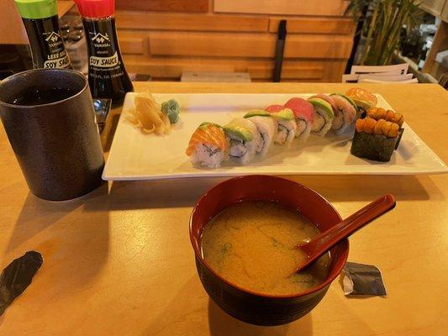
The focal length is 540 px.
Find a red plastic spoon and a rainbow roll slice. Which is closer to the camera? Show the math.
Red plastic spoon: pixel (345, 228), depth ≈ 37.9 cm
Rainbow roll slice: pixel (263, 128), depth ≈ 54.6 cm
Comparison: 37.9 < 54.6
Closer: red plastic spoon
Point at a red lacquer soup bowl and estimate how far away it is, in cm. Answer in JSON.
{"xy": [249, 298], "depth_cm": 35.5}
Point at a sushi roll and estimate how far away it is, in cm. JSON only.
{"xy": [375, 139], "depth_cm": 53.8}
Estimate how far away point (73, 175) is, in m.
0.478
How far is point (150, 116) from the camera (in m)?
0.575
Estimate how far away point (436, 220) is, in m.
0.488
